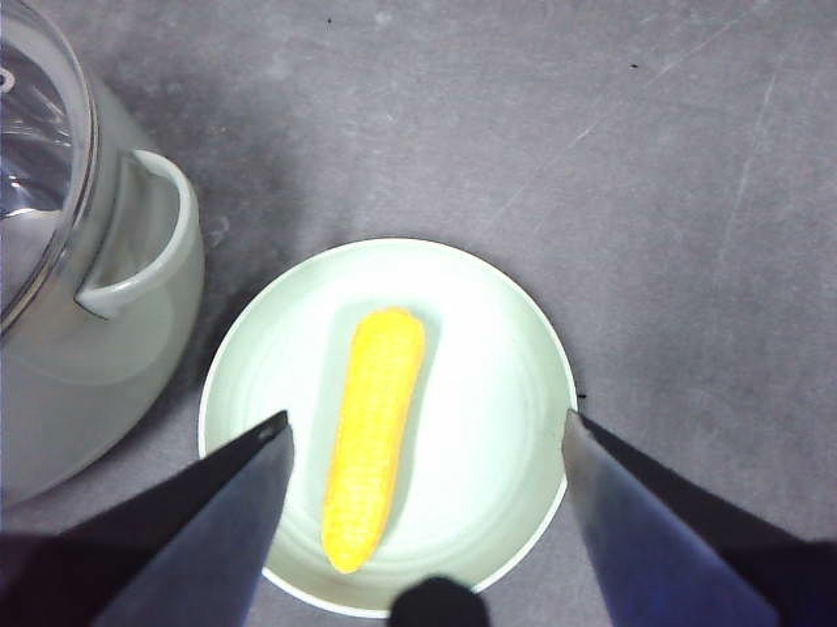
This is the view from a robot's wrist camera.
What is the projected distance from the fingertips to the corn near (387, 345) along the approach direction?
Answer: 17.0 cm.
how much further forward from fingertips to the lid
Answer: 20.9 cm.
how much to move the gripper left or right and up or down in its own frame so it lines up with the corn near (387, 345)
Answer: 2.1 cm left / 5.8 cm down.
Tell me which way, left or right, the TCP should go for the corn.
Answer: Left.
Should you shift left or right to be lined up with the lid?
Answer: Left.
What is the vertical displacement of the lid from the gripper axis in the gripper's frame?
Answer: 6.5 cm up.
